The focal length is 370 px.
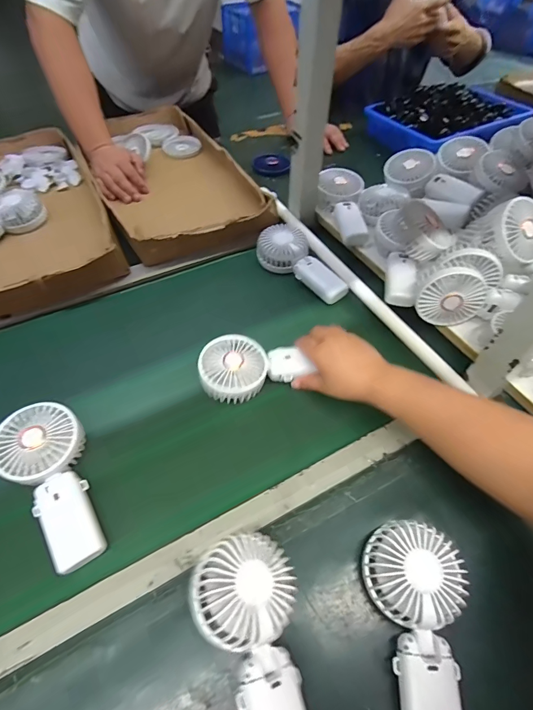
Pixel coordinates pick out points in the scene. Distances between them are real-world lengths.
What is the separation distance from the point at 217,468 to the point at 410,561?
0.296m

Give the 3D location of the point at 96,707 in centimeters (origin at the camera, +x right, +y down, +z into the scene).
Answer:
(-14.2, 29.5, 31.1)

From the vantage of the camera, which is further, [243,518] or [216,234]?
[216,234]

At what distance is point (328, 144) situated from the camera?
2.967 ft

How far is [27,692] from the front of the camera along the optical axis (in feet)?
1.021

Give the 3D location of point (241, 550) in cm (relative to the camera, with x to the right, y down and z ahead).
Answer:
(-2.2, 17.2, 32.6)

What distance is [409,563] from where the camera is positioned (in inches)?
13.03

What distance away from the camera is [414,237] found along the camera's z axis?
53.8 cm

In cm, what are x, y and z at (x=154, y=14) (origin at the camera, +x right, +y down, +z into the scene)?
(-24.6, -75.2, 82.1)

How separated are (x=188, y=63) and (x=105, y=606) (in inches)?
45.69

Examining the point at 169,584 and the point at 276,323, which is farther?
the point at 276,323

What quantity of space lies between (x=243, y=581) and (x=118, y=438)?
0.277 metres

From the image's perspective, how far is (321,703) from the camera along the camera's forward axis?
0.318 meters

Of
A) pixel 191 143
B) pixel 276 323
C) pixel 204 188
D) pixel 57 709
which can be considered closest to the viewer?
pixel 57 709

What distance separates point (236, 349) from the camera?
1.608 ft

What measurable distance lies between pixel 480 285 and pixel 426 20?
741 millimetres

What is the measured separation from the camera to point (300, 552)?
1.245ft

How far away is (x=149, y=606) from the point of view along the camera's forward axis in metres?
0.347

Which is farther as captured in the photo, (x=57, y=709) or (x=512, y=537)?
(x=512, y=537)

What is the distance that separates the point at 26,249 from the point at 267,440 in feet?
1.683

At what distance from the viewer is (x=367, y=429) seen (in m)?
0.520

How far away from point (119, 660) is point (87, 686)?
0.030m

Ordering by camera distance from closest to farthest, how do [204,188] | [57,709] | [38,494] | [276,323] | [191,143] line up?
[57,709]
[38,494]
[276,323]
[204,188]
[191,143]
